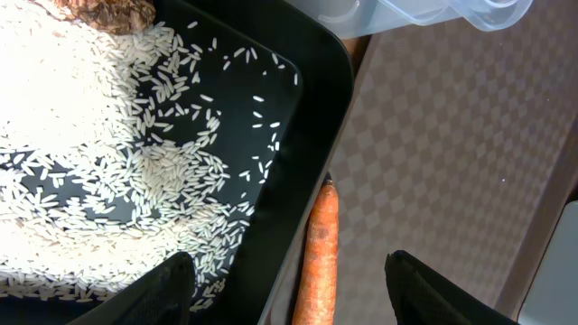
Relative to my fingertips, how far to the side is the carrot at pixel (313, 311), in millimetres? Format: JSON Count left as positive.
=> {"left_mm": -15}
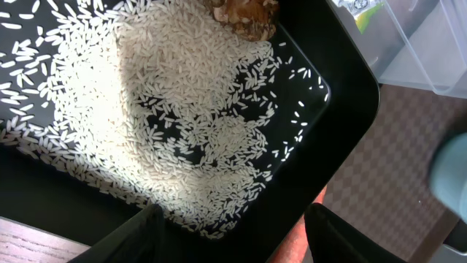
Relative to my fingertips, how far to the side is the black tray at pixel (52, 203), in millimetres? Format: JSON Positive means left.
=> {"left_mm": 95}
